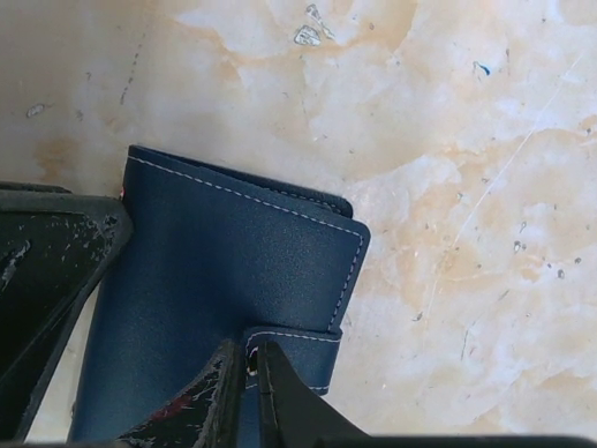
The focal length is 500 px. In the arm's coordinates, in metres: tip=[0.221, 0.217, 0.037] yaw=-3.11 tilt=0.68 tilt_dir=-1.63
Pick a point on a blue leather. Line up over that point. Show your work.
Blue leather: pixel (234, 270)
Spot straight below the gripper: (248, 337)
Offset right in the picture ≈ -0.004 m
Offset up in the picture ≈ 0.021 m
Picture right, in the arm's axes = (cos(yaw), sin(yaw)) = (cos(-3.11), sin(-3.11)) = (-1.000, -0.032)
Picture up, in the arm's axes = (-sin(yaw), cos(yaw)) = (0.032, -1.000)
Move = offset right × picture right + offset up × picture up = -0.004 × (-1.000, -0.032) + 0.021 × (0.032, -1.000) = (0.005, -0.021) m
New position = tip + move = (0.221, 0.217) + (0.005, -0.021) = (0.226, 0.196) m
Length of the move = √(0.005² + (-0.021)²) = 0.022 m
Lined up already (within 0.02 m)? 0.022 ≥ 0.02, so no
